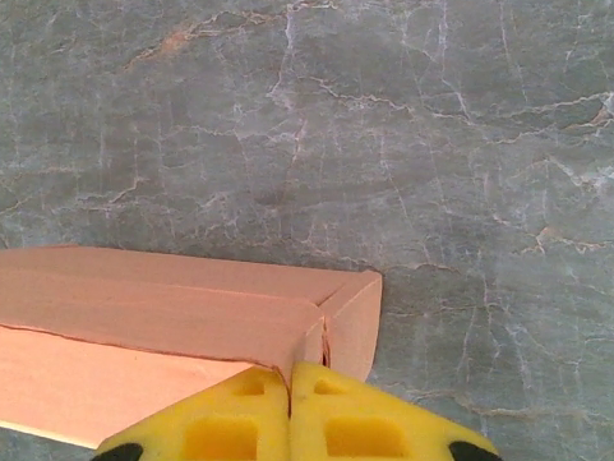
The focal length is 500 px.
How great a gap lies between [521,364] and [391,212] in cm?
7.7

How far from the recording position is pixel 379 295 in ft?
0.673

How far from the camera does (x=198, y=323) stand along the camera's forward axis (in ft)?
0.379

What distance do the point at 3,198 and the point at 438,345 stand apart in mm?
242

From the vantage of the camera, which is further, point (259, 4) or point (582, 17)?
point (259, 4)

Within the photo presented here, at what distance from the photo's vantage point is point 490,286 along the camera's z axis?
202mm

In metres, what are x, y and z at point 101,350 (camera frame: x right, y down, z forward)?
(-0.046, 0.027, 0.111)

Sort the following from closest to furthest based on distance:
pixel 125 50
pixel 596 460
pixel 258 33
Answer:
1. pixel 596 460
2. pixel 258 33
3. pixel 125 50

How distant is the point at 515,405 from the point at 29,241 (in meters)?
0.249

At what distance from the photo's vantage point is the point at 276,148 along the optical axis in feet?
0.750

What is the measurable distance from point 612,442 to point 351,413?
0.539 ft

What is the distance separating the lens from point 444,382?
206 millimetres

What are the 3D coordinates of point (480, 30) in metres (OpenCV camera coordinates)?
(0.072, -0.084, 0.205)

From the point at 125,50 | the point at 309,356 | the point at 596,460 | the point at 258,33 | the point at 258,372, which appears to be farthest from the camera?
the point at 125,50

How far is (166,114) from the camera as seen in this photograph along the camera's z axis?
0.805 ft

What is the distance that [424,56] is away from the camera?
21.1cm

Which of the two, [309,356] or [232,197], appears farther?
[232,197]

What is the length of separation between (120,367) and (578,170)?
17.7 cm

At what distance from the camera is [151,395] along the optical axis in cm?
11.1

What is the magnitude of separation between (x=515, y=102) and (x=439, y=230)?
60 mm

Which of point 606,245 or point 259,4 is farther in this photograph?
point 259,4

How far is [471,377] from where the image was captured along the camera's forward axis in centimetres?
20.3

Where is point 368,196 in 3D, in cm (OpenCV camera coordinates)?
(2.6, -1.5, 21.6)
